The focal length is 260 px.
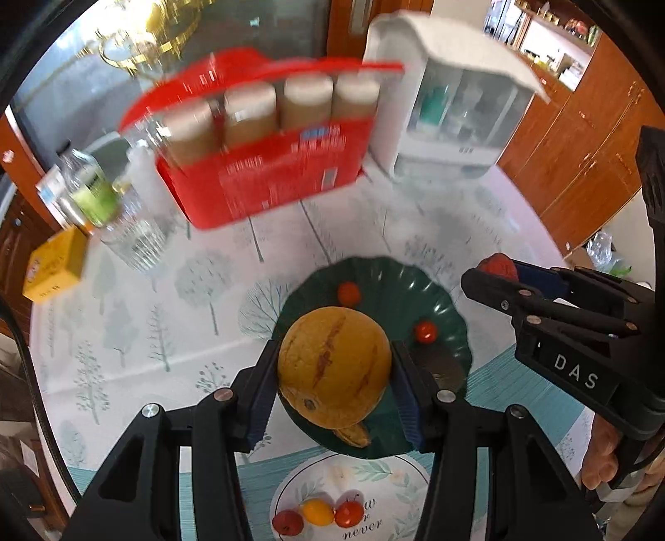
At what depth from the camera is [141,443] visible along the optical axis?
5.0cm

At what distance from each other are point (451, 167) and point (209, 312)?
0.47 metres

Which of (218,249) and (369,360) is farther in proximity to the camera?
(218,249)

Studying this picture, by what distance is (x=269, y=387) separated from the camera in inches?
3.70

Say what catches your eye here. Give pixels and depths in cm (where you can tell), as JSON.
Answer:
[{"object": "dark green plate", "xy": [451, 316], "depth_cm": 29.8}, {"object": "white plate", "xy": [399, 479], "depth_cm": 23.0}, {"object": "glass", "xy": [133, 237]}, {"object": "yellow box", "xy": [54, 266]}, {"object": "white appliance", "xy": [449, 108], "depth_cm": 30.3}, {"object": "water bottle", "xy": [92, 187]}]

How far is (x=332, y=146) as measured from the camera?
0.29 metres

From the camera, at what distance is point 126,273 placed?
0.30 metres

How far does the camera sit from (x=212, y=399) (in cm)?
7.4

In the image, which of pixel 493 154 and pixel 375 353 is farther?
pixel 493 154

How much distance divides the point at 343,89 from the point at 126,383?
459 mm

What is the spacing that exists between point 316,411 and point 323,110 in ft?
0.94

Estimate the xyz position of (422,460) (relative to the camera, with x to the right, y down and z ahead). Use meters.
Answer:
(0.112, 0.217, 0.241)

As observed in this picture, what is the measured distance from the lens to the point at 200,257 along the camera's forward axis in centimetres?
32.7

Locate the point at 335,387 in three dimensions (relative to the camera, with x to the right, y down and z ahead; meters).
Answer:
(0.002, 0.039, 0.090)

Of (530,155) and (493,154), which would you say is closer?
(493,154)

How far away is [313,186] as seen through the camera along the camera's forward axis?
1.180ft

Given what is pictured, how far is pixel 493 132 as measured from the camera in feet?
1.06

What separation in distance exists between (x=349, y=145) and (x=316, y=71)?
4.52 inches
